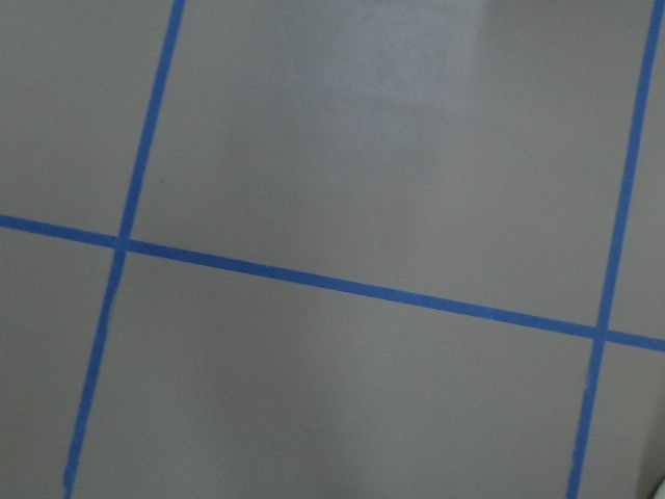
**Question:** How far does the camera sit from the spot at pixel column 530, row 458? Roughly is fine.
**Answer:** Maybe 15 in.

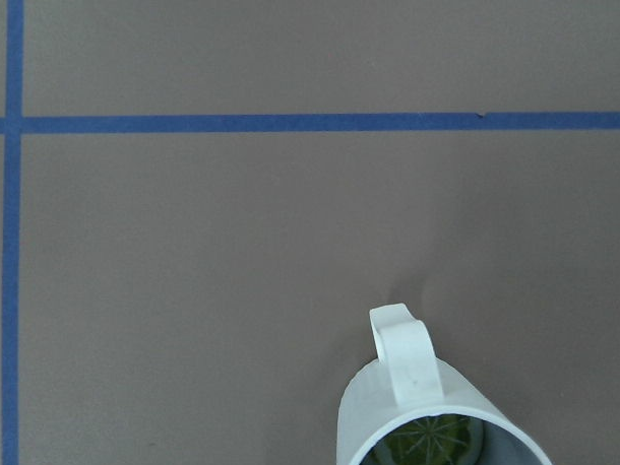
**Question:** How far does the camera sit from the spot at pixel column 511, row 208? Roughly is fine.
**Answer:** Maybe 10 in.

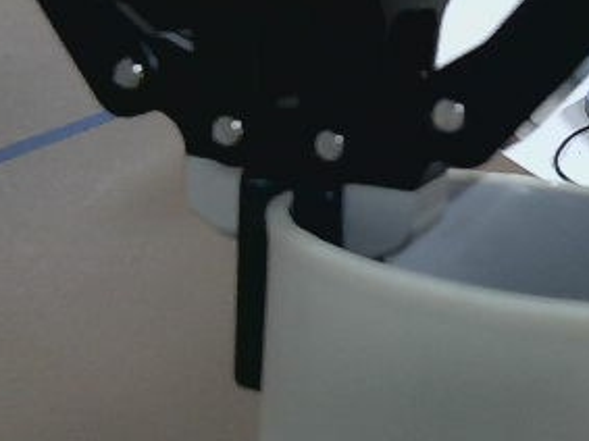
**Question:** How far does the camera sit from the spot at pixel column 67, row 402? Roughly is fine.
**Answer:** Maybe 17 in.

